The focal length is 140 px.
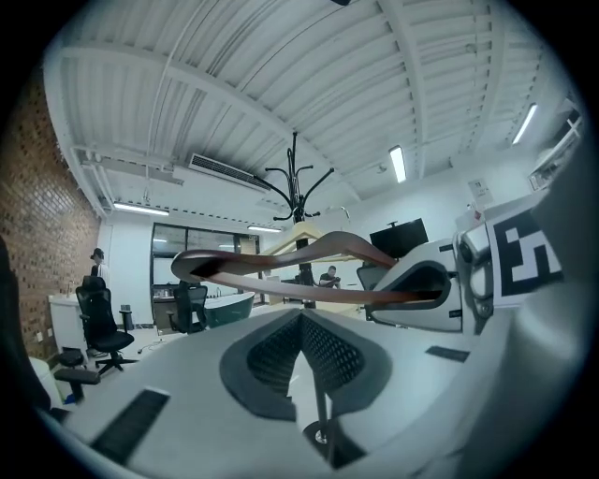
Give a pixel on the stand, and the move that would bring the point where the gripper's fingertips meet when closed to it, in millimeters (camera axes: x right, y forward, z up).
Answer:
(296, 182), offset (-48, 1004, 478)

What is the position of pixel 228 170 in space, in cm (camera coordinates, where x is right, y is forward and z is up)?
(-173.2, 303.4, 154.8)

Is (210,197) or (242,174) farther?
(210,197)

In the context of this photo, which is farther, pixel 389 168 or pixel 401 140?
pixel 389 168

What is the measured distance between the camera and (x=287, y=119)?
2481mm

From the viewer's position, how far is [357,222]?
6.50 m

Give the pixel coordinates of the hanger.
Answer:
(280, 260)

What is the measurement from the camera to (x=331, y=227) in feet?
23.72

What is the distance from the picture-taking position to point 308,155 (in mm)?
3251

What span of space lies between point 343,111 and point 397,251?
4807 mm

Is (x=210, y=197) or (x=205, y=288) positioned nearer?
(x=205, y=288)

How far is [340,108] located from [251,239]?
7.68 meters

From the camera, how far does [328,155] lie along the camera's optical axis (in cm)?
372.7

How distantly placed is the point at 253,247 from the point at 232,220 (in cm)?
212.3

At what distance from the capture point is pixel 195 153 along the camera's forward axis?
2350mm

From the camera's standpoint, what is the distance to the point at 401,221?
535.3 centimetres

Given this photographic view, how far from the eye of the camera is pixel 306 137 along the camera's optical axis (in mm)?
3009

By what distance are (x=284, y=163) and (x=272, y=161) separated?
1.167 feet

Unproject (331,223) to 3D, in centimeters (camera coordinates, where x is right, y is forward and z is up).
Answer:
(158.5, 726.8, 62.9)
